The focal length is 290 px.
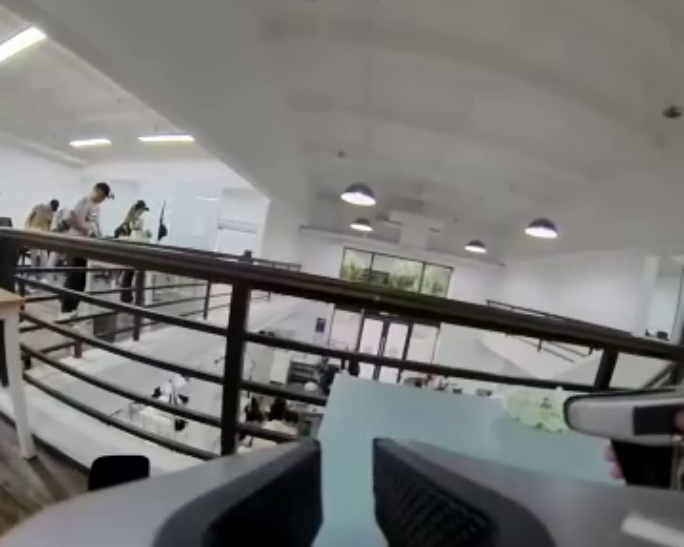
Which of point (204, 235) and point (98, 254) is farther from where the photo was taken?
point (204, 235)

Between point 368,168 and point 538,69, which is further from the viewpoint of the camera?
point 368,168

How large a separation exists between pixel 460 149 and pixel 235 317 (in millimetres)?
4110

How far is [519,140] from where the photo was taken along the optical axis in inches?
128.38

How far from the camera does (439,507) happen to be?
57mm

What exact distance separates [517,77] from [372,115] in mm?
1886

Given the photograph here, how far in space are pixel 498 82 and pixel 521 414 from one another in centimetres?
337.4

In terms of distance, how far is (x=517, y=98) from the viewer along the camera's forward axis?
8.750 ft

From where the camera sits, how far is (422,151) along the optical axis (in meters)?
4.17

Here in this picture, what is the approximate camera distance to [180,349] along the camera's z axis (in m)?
2.42

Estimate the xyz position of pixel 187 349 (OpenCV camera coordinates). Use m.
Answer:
(-1.502, 0.717, 2.526)

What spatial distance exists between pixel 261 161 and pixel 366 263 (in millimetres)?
3375

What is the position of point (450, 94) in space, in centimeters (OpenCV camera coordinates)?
(124.1, -211.8, 296.6)

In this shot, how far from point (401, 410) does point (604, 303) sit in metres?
4.66

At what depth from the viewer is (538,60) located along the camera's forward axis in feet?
6.90

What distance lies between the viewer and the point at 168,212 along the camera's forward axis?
4.33 metres

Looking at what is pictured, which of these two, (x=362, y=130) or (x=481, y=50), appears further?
(x=362, y=130)

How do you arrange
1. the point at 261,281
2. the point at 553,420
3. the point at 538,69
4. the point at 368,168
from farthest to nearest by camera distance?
the point at 368,168
the point at 538,69
the point at 261,281
the point at 553,420

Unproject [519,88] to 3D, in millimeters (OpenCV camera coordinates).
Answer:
(1880, -2046, 2535)

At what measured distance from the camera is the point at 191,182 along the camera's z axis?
4.48 metres

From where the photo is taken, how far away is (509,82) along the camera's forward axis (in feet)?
8.24

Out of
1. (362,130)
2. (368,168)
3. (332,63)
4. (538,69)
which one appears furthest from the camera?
(368,168)

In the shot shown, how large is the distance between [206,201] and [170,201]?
2.069 ft
